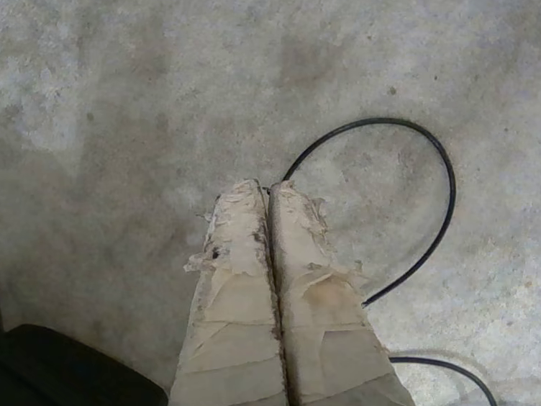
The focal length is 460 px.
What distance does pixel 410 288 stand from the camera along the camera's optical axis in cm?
51.7

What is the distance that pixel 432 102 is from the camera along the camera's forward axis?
471 millimetres

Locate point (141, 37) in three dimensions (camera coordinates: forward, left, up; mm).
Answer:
(439, 125, 158)

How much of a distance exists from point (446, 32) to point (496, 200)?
177 mm

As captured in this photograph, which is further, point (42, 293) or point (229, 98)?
point (42, 293)

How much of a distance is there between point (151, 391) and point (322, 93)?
1.149 ft

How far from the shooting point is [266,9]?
0.441 metres

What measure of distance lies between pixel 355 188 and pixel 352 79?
0.352 feet

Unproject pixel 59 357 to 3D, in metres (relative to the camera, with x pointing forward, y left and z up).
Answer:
(0.442, 0.215, -0.156)

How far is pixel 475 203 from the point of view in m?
0.498

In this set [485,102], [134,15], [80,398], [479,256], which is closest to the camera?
[80,398]

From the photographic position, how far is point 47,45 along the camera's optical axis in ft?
1.429

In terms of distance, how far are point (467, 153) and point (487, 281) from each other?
14.5 cm

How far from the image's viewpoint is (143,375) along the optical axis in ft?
1.588

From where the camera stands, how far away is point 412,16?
45.1 cm

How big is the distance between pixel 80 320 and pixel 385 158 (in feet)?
1.246

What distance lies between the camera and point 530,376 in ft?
1.828

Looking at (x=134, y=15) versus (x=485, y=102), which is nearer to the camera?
(x=134, y=15)

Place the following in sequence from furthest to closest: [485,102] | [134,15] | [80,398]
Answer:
[485,102] → [134,15] → [80,398]

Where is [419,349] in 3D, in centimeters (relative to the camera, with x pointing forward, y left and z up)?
(53.7, -16.8, -16.7)

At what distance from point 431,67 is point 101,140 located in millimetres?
331

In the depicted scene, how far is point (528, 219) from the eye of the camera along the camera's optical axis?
50.7 centimetres

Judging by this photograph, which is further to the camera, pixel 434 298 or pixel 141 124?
pixel 434 298
